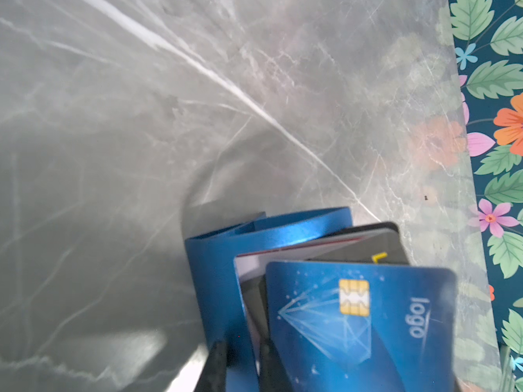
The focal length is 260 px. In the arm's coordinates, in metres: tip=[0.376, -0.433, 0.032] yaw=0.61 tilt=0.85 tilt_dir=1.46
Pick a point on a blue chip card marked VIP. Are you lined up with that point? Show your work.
Blue chip card marked VIP: at (352, 334)
Spot straight below the gripper: (244, 356)
Error right in the picture ≈ 0.011 m
Error up in the picture ≈ 0.013 m
Picture right, in the arm's axes = (cos(yaw), sin(yaw)) = (cos(0.61), sin(0.61)) = (0.820, 0.573)
Picture up, in the arm's axes = (-sin(yaw), cos(yaw)) = (-0.573, 0.820)
Move = error right × picture right + error up × picture up = 0.011 × (0.820, 0.573) + 0.013 × (-0.573, 0.820) = (0.002, 0.017) m
New position = tip + move = (0.376, -0.433) + (0.002, 0.017) = (0.378, -0.416) m
Distance to move = √(0.002² + 0.017²) = 0.017 m
Lined up (within 0.02 m)? 0.017 < 0.02, so yes
